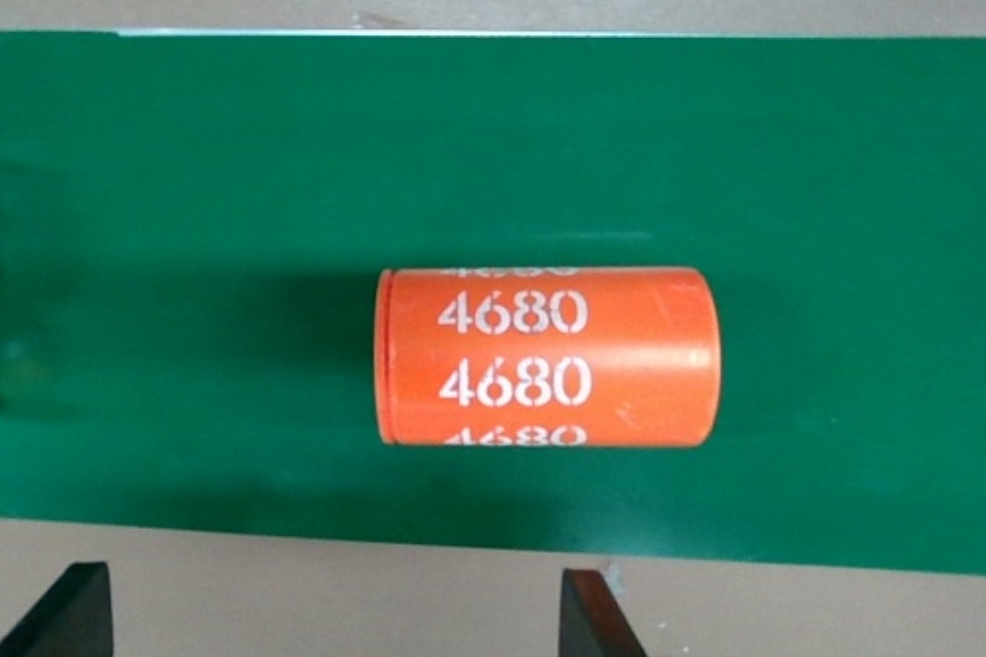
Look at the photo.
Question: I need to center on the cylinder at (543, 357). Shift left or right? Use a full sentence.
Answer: In the photo, the cylinder at (543, 357) is found to the right of the gripper.

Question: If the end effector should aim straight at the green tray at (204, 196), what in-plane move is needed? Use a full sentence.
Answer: Relative to where the gripper currently aims, the green tray lies 4.2 centimetres left and 8.5 centimetres up.

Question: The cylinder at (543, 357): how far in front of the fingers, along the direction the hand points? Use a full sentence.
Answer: Depth-wise, along the approach, the cylinder at (543, 357) lies in front of the fingers by 1.6 centimetres.

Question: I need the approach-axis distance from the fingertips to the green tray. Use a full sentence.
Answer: Ignoring sideways offset, the green tray is ahead of the fingertips along the tool axis by 6.3 centimetres.

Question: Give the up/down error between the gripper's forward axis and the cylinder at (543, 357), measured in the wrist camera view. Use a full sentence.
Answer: The up/down move of the end effector in its own frame that lines it up with the cylinder at (543, 357) is 4.7 centimetres up.

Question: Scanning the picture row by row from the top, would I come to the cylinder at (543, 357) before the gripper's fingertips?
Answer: Yes.

